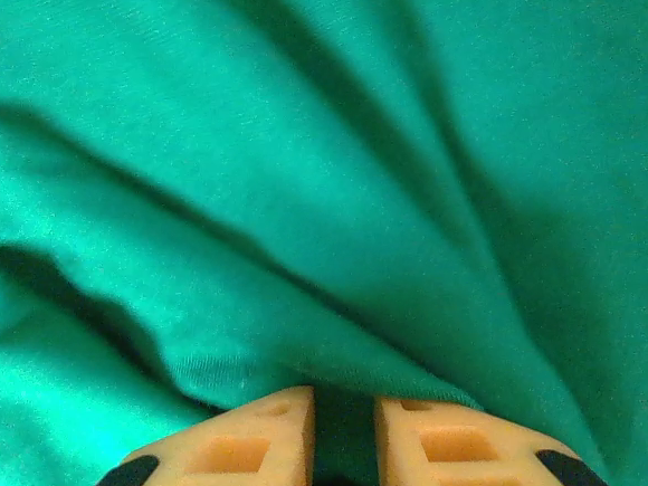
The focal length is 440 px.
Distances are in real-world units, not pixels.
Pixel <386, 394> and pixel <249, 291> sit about 0.033 m from each other.
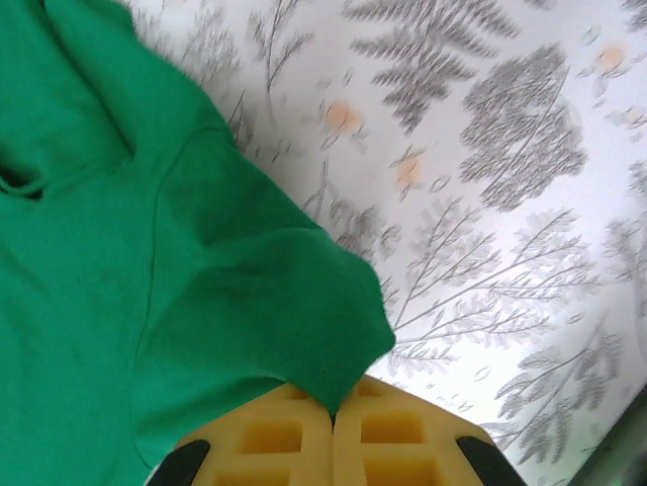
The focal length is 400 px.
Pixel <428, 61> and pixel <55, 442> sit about 0.286 m from each other.
